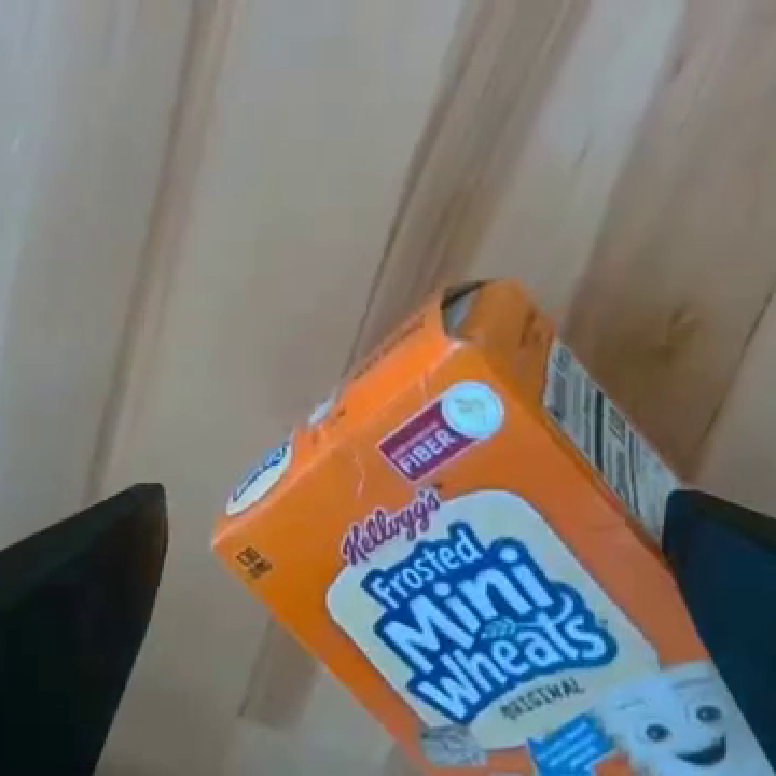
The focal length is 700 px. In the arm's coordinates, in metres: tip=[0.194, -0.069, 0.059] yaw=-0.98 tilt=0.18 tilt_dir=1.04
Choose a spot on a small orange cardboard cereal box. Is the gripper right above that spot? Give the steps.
Small orange cardboard cereal box: pixel (488, 563)
Where the gripper would land: (420, 516)
Offset right in the picture ≈ 0.011 m
Offset up in the picture ≈ -0.006 m
Picture right, in the arm's axes = (cos(yaw), sin(yaw)) = (cos(-0.98), sin(-0.98)) = (0.557, -0.830)
Picture up, in the arm's axes = (-sin(yaw), cos(yaw)) = (0.830, 0.557)
Move = offset right × picture right + offset up × picture up = 0.011 × (0.557, -0.830) + (-0.006) × (0.830, 0.557) = (0.001, -0.012) m
Goal = tip + move = (0.194, -0.069) + (0.001, -0.012) = (0.195, -0.081) m
Distance to move = √(0.001² + (-0.012)²) = 0.012 m
Lined up (within 0.02 m)? 0.012 < 0.02, so yes
